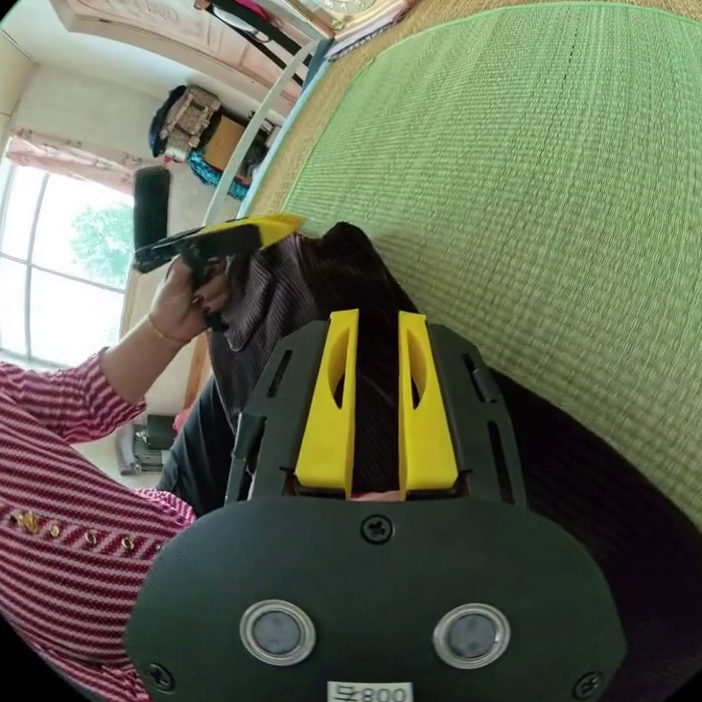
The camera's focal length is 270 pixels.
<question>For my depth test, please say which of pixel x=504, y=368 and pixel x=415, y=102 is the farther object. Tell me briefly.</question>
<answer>Between pixel x=504, y=368 and pixel x=415, y=102, the one lying at greater depth is pixel x=415, y=102.</answer>
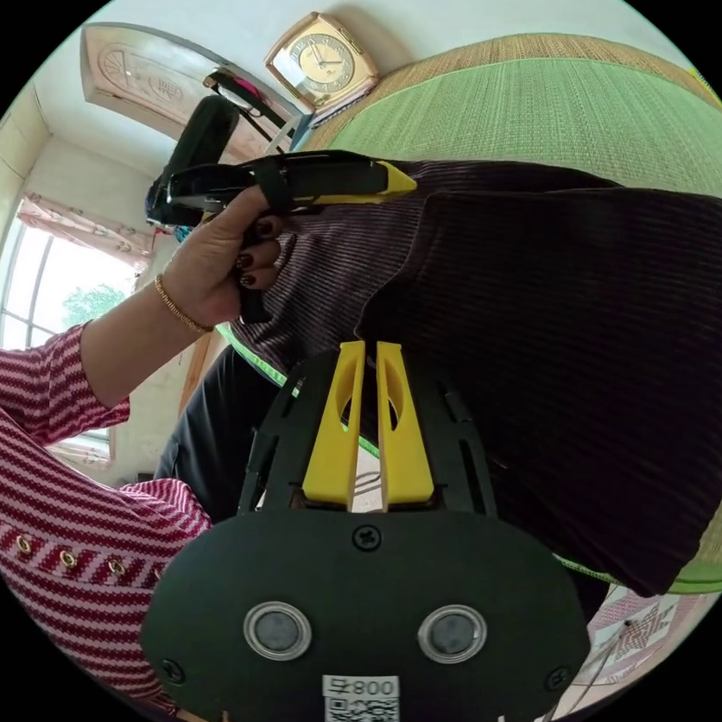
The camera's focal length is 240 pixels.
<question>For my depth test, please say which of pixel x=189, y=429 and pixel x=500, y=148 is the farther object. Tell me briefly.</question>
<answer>Between pixel x=189, y=429 and pixel x=500, y=148, the one lying at greater depth is pixel x=189, y=429.</answer>
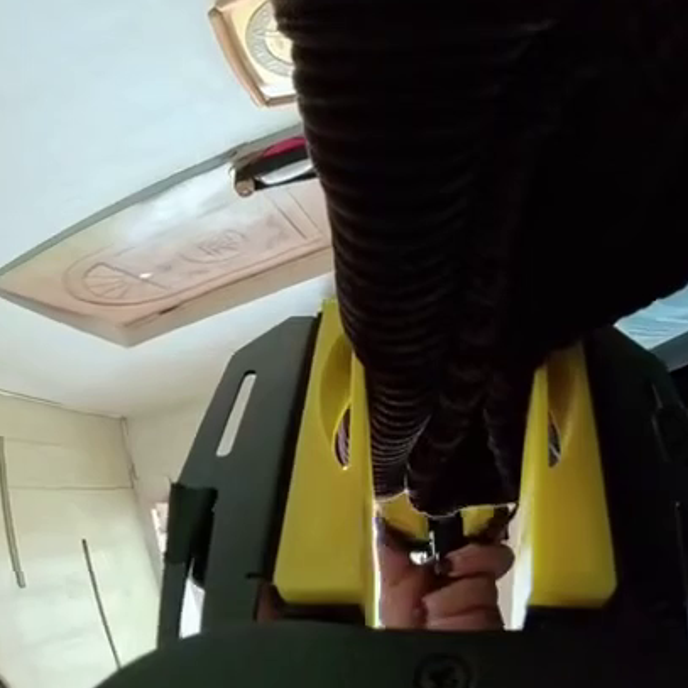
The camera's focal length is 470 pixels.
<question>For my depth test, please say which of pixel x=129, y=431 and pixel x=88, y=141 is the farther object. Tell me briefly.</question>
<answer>Between pixel x=129, y=431 and pixel x=88, y=141, the one lying at greater depth is pixel x=129, y=431.</answer>
